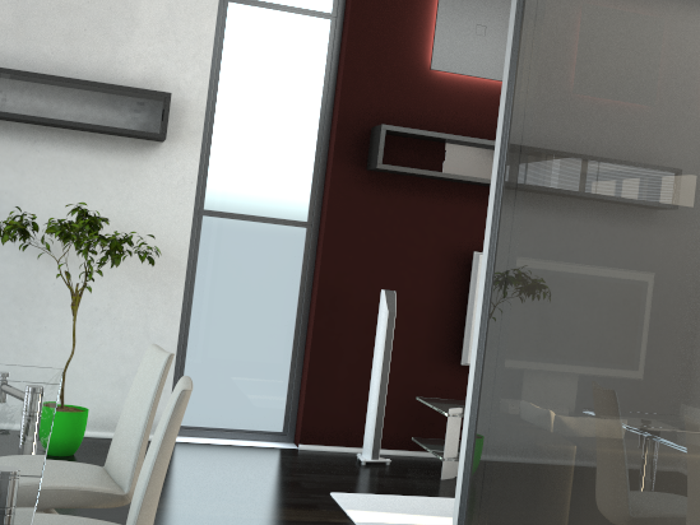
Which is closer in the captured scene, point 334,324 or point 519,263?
point 519,263

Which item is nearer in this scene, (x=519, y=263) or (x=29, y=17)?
(x=519, y=263)

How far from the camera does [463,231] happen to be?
813cm

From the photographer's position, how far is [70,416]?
685cm

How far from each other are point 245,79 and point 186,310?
5.43 ft

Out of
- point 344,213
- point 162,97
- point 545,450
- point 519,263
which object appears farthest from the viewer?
point 344,213

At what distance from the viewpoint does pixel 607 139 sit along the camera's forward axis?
9.38 feet

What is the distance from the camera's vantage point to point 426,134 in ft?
25.3

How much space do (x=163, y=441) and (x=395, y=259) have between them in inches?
189

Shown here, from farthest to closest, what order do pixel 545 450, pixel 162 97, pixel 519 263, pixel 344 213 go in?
pixel 344 213
pixel 162 97
pixel 519 263
pixel 545 450

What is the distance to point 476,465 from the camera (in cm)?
356

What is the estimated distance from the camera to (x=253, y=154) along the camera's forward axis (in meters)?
8.00

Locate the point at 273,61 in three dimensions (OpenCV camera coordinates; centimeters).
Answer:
(-53, -141, 800)

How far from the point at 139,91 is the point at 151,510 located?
4415 mm

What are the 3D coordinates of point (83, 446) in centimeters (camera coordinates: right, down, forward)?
(-165, 115, 727)

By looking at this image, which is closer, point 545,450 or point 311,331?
point 545,450

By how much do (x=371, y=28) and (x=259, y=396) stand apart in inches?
107

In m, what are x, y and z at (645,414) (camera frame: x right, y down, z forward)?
(0.67, 0.34, 2.51)

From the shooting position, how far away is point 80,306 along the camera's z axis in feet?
24.9

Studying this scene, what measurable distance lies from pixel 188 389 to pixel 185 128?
4542 mm

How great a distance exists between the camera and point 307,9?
8.04 metres

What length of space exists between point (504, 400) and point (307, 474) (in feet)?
12.7

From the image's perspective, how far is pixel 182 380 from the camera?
3.59 m
